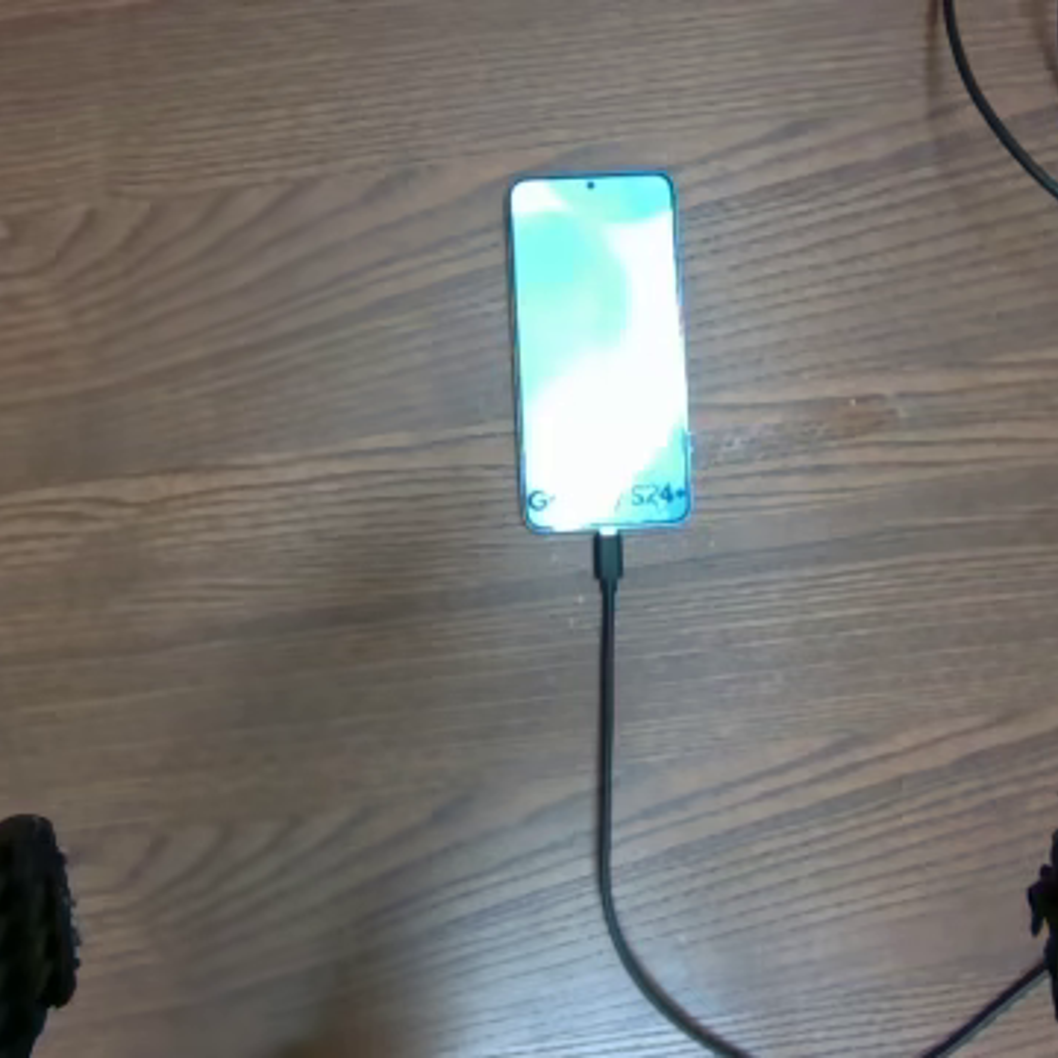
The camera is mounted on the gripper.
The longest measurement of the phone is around 0.16 m.
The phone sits 0.42 m from the camera.
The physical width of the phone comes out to 0.08 m.
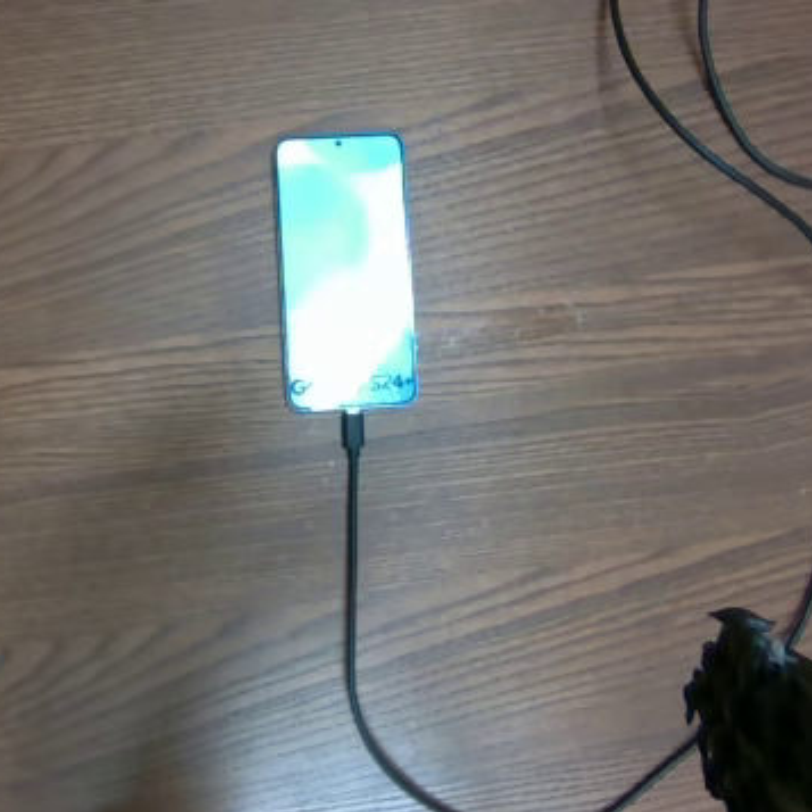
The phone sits 0.43 m from the camera.
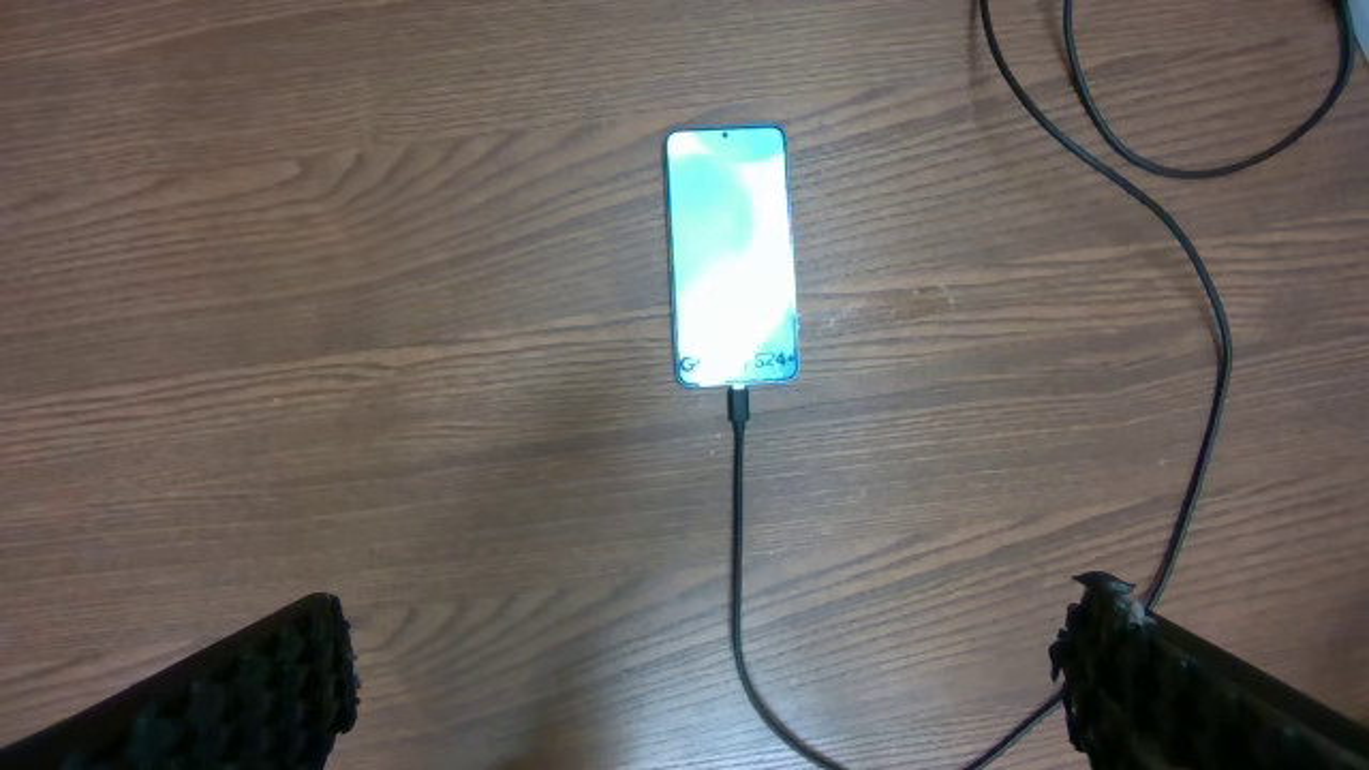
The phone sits 0.43 m from the camera.
